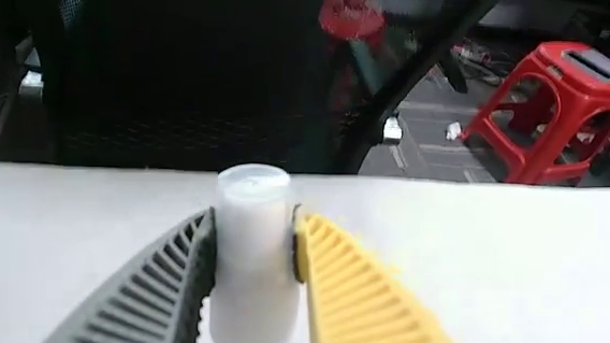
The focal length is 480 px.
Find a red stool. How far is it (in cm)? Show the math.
Location: (560, 119)
Endpoints: (508, 75), (590, 164)
Size in the image = sqrt((590 - 508)**2 + (164 - 75)**2) = 121 px
True size ~ 40.1 cm
Distance = focal length * true size / size in the image = 480 * 40.1 / 121 = 159.1 cm
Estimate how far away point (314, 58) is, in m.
0.578
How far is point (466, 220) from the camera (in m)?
0.442
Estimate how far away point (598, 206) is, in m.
0.493
